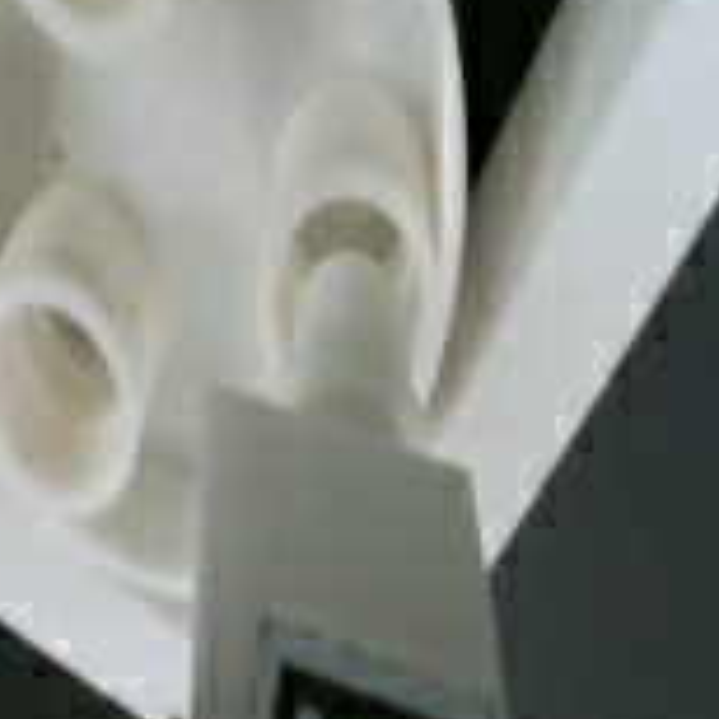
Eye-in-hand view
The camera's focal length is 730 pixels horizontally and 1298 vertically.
(1) I want to know how far the spot at pixel column 506, row 170 is from the camera.
Options: 22.2 cm | 49.6 cm | 33.2 cm | 14.9 cm
Solution: 14.9 cm
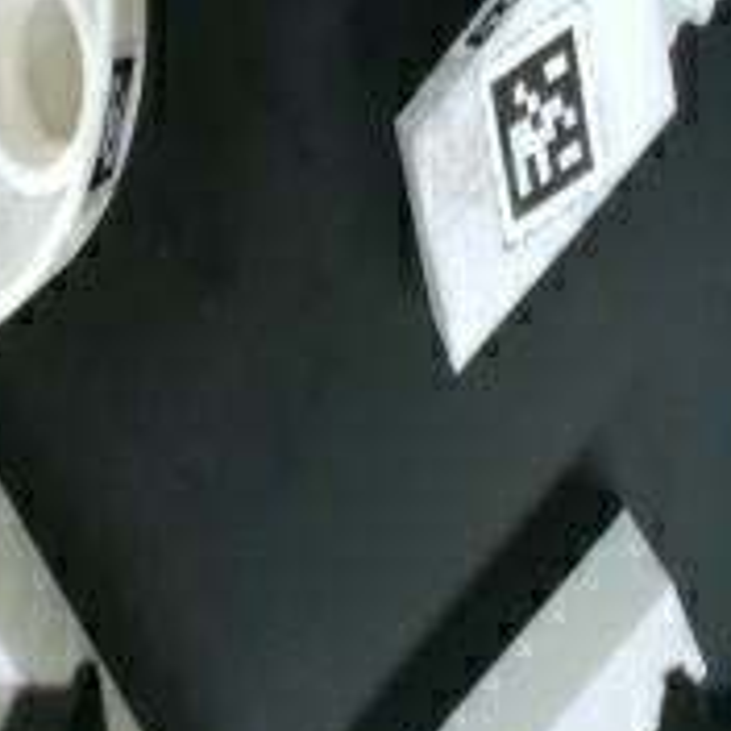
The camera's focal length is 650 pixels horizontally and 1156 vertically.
(2) I want to know how far the spot at pixel column 666, row 562 is from the camera.
Options: 3.0 cm | 11.4 cm | 22.1 cm | 5.9 cm
Solution: 22.1 cm
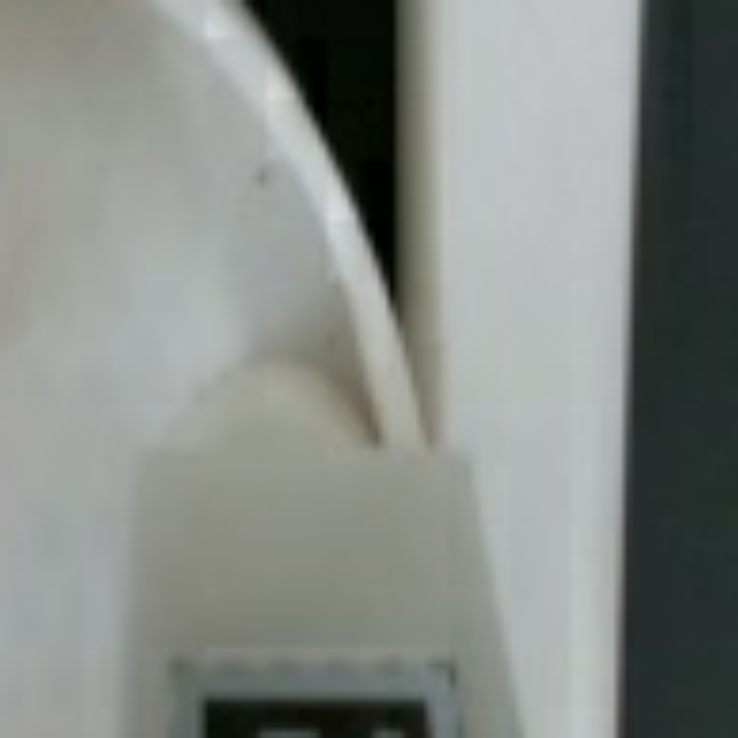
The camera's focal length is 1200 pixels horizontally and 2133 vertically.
(3) I want to know how far the spot at pixel column 163, row 57 is from the camera.
Options: 25.7 cm | 4.9 cm | 14.8 cm | 8.5 cm
Solution: 14.8 cm
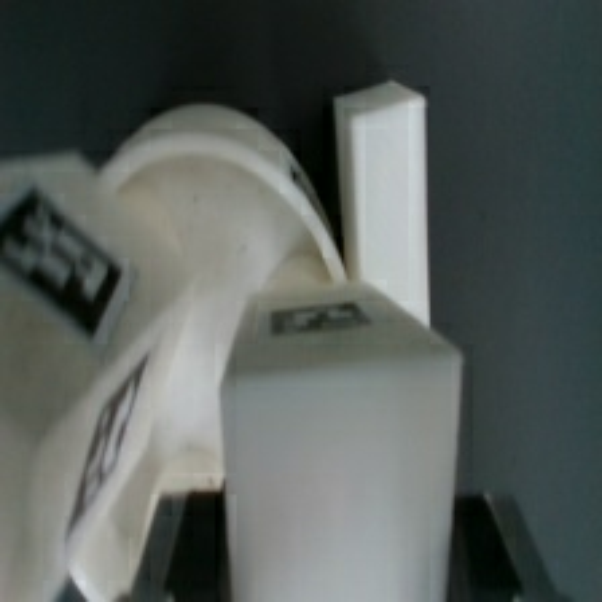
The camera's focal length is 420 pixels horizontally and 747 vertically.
(4) I want to know how far the spot at pixel column 95, row 33 is from the camera.
Options: 7.6 cm | 42.4 cm | 13.4 cm | 23.8 cm
Solution: 13.4 cm
